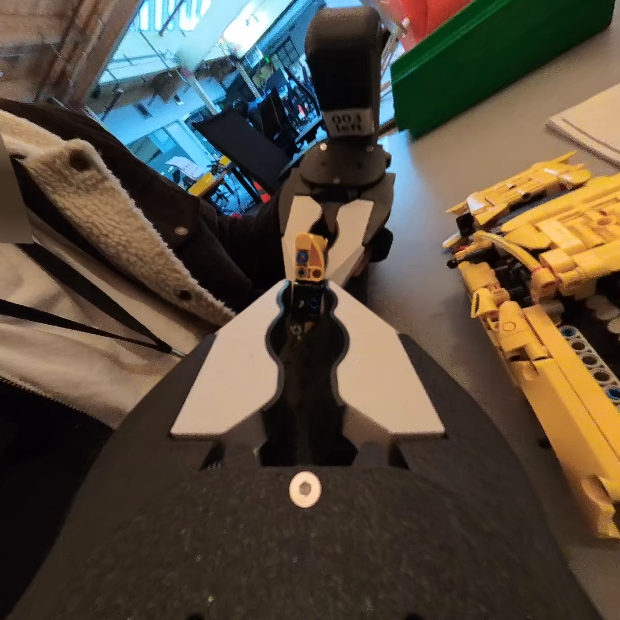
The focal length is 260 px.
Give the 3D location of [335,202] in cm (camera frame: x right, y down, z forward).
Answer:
(2.2, -9.4, 22.8)

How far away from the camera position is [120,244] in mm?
258

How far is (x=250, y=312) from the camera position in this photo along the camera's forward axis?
0.107 meters

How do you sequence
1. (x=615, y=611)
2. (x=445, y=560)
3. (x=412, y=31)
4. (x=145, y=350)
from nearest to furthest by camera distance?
1. (x=445, y=560)
2. (x=615, y=611)
3. (x=145, y=350)
4. (x=412, y=31)

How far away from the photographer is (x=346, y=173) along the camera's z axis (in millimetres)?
212

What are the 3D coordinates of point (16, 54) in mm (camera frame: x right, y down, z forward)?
(-3828, -3331, 3394)

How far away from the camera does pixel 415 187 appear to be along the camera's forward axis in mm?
387

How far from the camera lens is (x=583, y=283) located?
0.123 metres

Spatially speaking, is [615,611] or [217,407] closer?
[217,407]

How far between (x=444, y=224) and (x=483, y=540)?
0.315m

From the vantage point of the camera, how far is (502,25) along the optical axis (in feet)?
1.195

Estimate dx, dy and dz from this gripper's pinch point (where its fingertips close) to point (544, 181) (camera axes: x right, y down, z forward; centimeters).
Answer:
(17.9, -8.2, 4.5)

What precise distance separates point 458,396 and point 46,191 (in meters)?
0.341

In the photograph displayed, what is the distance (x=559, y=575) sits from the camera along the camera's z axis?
4.3 cm

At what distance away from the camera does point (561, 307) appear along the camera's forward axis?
0.437ft

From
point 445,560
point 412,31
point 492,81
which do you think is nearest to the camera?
point 445,560

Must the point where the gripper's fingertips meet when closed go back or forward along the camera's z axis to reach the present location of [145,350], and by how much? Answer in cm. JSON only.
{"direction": "forward", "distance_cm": 12.4}

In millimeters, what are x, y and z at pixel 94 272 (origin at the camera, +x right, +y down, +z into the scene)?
(-222, -39, 268)

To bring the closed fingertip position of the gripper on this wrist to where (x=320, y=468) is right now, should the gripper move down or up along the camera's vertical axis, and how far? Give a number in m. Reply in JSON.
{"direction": "down", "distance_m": 0.047}

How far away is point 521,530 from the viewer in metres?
0.047

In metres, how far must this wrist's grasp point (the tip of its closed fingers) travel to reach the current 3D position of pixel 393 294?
0.149

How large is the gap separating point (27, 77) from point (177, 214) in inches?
242.20

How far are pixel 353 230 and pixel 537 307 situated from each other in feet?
0.394

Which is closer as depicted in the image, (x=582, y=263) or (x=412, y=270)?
(x=582, y=263)

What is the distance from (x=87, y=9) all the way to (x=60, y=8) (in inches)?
12.25

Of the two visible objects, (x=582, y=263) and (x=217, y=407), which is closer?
(x=217, y=407)

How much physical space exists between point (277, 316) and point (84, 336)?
0.247 metres
